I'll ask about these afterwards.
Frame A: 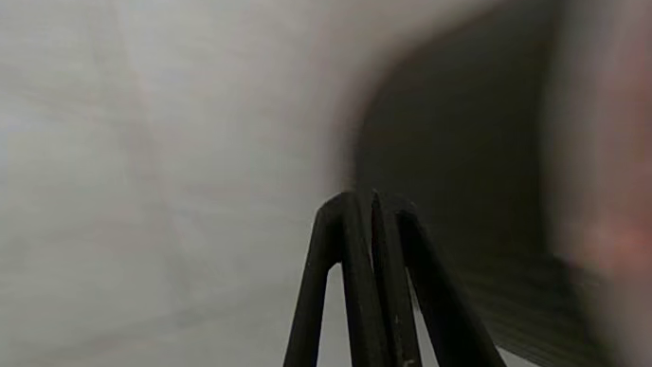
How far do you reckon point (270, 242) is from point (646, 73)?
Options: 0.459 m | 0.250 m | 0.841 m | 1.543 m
0.250 m

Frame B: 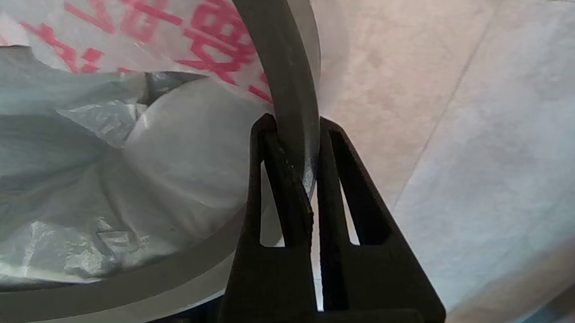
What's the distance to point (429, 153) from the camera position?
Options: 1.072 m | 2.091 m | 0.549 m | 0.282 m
0.549 m

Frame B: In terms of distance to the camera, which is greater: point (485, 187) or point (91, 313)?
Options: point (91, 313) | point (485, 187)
point (485, 187)

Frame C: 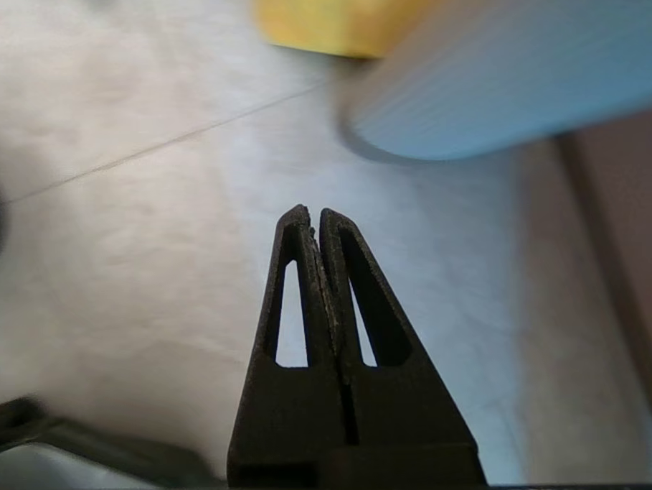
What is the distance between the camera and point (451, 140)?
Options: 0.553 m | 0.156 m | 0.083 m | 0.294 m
0.553 m

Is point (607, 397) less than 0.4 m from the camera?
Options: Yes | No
No

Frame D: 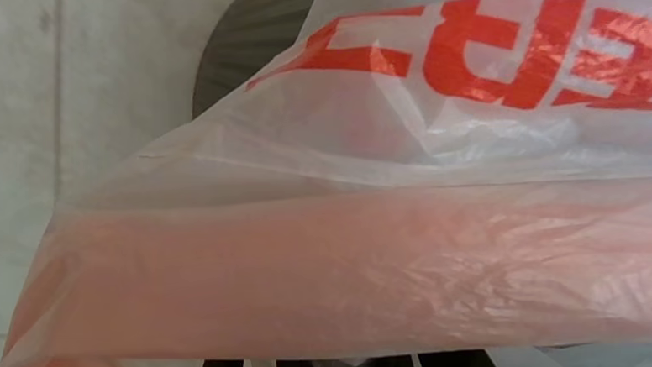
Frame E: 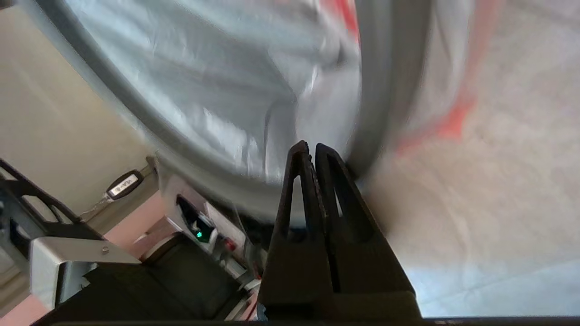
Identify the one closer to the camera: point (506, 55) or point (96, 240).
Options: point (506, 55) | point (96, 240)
point (506, 55)

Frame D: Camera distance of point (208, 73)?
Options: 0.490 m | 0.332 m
0.332 m

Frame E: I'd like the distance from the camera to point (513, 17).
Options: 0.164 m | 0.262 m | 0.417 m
0.262 m

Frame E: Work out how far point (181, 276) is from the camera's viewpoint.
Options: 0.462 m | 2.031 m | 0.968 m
0.462 m

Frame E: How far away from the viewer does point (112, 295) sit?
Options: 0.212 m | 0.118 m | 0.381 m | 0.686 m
0.381 m

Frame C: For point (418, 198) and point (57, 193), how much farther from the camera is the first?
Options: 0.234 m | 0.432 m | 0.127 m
0.127 m

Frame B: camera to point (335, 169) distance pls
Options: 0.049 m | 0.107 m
0.107 m

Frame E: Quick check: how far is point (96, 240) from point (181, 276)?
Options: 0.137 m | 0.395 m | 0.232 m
0.137 m

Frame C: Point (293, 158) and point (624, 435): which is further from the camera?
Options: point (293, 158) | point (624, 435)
point (624, 435)

